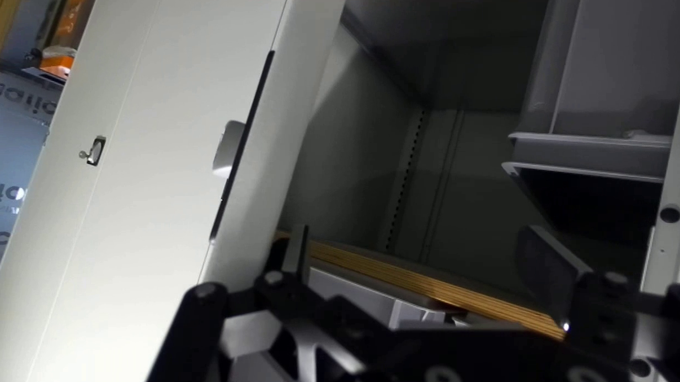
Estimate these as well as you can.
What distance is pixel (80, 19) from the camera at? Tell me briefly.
65.9 inches, roughly.

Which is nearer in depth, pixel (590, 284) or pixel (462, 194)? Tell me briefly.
Should be pixel (590, 284).

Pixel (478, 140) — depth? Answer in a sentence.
It's about 46.1 inches away.

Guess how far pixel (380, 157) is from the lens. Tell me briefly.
44.4 inches from the camera.

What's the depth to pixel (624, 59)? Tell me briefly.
Roughly 18.0 inches from the viewpoint.

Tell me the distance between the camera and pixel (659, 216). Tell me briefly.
14.5 inches, roughly.

